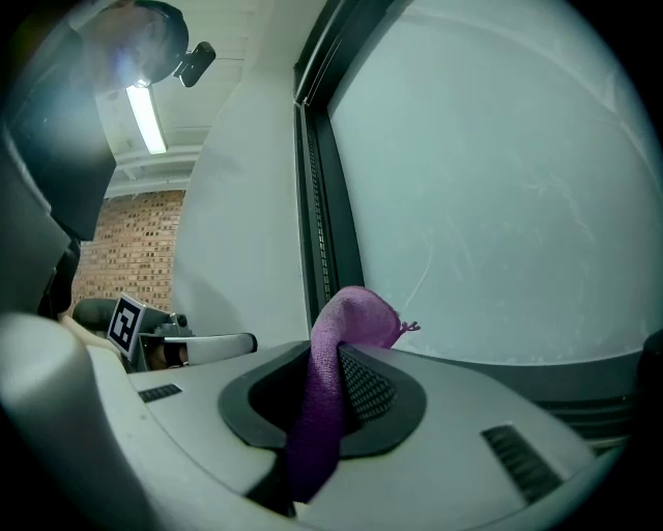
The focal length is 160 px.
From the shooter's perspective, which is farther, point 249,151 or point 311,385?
point 249,151

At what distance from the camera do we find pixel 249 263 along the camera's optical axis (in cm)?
30.9

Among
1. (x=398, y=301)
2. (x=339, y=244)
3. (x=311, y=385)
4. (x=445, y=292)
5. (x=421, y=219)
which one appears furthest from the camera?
(x=339, y=244)

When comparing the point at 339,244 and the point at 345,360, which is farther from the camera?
the point at 339,244

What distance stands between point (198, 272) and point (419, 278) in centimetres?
39.7

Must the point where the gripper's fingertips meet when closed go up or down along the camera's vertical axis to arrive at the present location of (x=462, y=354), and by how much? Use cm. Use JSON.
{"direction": "down", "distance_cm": 5.1}

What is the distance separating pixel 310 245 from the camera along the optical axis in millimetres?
330

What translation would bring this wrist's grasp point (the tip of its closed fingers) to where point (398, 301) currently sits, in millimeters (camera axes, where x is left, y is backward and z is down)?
(-110, -122, 5)

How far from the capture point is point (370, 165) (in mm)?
267

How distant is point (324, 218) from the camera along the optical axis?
1.012 ft

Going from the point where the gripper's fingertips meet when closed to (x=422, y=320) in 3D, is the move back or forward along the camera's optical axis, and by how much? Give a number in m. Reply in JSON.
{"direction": "forward", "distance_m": 0.082}

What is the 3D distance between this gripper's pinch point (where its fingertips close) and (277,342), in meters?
0.242

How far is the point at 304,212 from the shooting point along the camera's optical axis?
1.130 feet

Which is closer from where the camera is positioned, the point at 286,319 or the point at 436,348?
the point at 436,348

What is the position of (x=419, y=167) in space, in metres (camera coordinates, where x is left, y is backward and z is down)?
(-0.119, -0.178, -0.132)

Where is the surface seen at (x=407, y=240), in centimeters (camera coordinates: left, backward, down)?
(-10.8, -21.0, -3.4)

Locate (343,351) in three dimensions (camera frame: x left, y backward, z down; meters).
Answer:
(-0.007, -0.095, 0.057)

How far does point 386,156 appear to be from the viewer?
0.227m

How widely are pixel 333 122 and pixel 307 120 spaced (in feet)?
0.262

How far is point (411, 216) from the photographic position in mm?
200

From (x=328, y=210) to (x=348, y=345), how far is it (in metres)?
0.272

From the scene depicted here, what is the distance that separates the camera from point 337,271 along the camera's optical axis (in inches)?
11.44

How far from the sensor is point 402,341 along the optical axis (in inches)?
8.57

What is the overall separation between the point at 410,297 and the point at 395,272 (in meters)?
0.046

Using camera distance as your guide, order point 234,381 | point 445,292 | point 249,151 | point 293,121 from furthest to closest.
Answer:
1. point 293,121
2. point 249,151
3. point 445,292
4. point 234,381

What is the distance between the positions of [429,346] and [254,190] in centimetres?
47.3

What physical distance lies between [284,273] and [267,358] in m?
0.272
